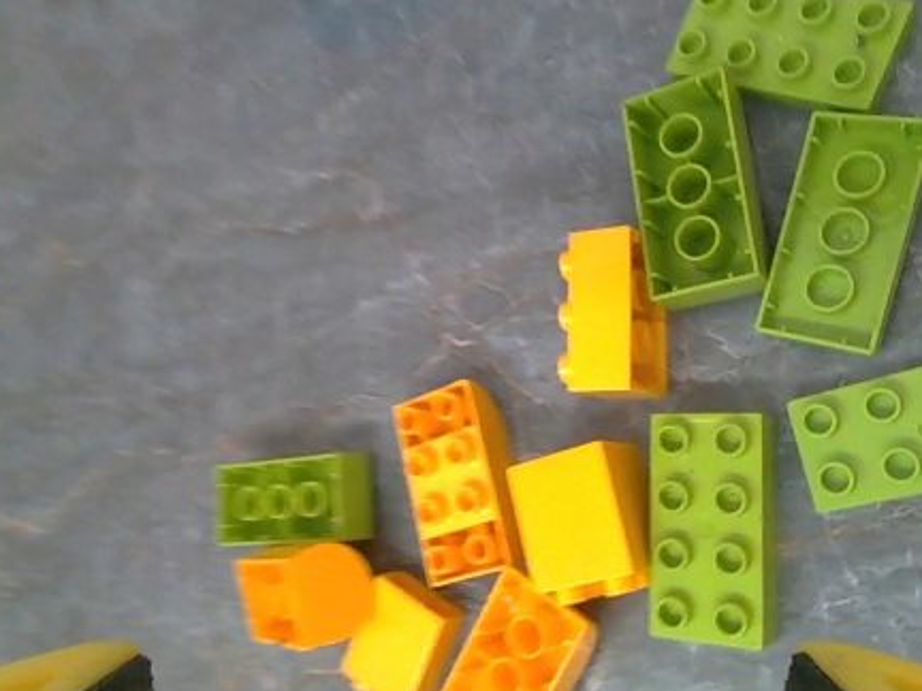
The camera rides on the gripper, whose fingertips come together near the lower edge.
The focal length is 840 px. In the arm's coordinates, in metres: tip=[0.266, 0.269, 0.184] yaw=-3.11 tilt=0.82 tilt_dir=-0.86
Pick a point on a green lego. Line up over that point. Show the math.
Green lego: pixel (711, 523)
Spot straight below the gripper: (803, 565)
Offset right in the image ~ -0.020 m
Offset up in the image ~ 0.013 m
Image right, in the arm's axes = (cos(yaw), sin(yaw)) = (cos(-3.11), sin(-3.11)) = (-1.000, -0.032)
Image up, in the arm's axes = (-sin(yaw), cos(yaw)) = (0.032, -1.000)
Move = offset right * image right + offset up * image up = -0.020 * (-1.000, -0.032) + 0.013 * (0.032, -1.000) = (0.020, -0.012) m
Goal = tip + move = (0.266, 0.269) + (0.020, -0.012) = (0.286, 0.257) m
Distance to move = sqrt(0.020**2 + (-0.012)**2) = 0.023 m
Lined up before the move (within 0.02 m)? 0.023 >= 0.02, so no
